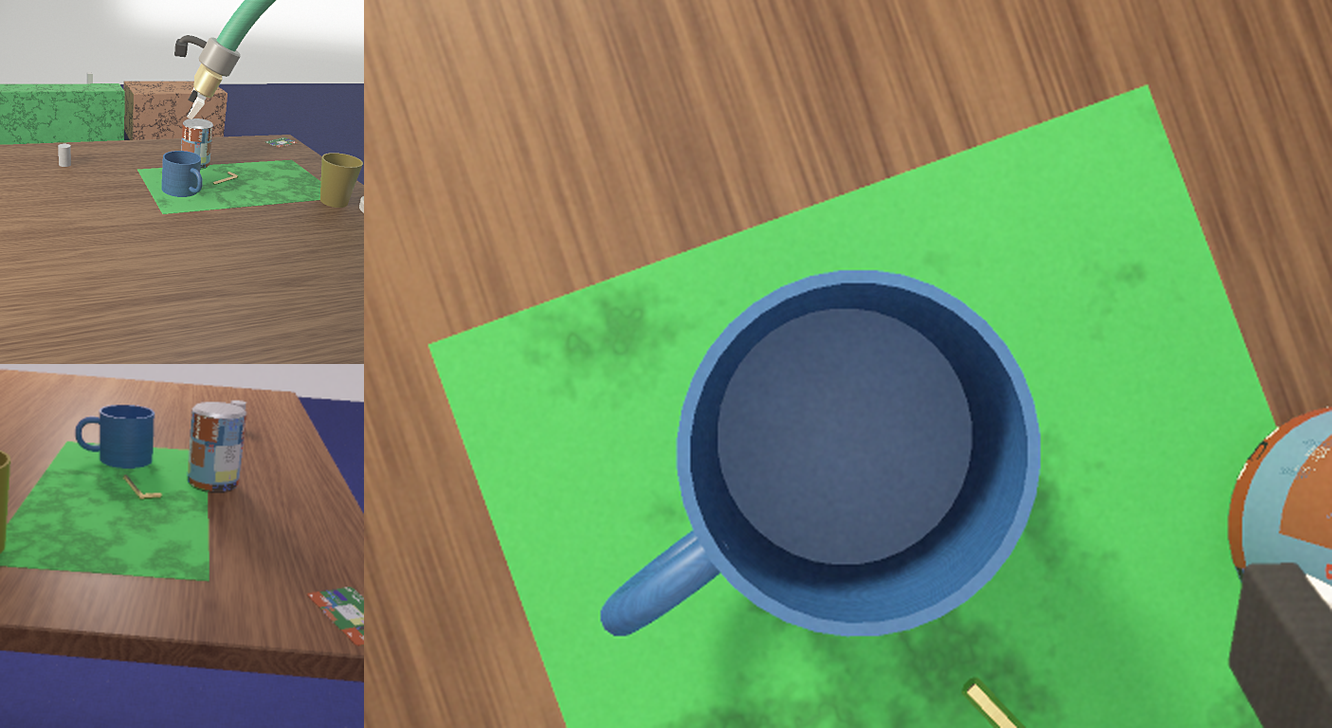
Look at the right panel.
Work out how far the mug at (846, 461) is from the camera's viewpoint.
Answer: 28.9 cm
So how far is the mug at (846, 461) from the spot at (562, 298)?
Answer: 9.9 cm
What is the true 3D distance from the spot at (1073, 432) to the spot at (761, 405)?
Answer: 9.7 cm
